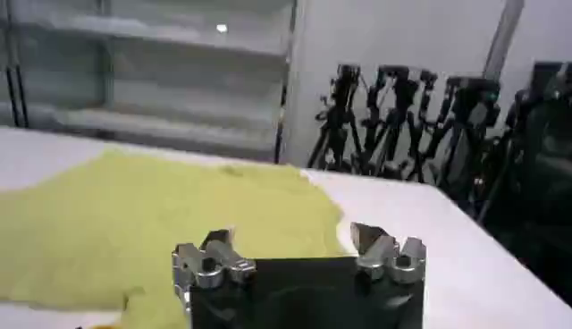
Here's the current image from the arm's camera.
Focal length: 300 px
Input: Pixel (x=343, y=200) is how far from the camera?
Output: 18.4 in or so.
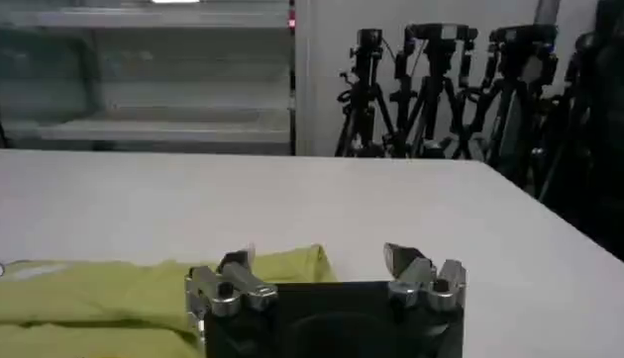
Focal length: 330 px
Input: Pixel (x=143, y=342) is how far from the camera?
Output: 9.6 in or so.
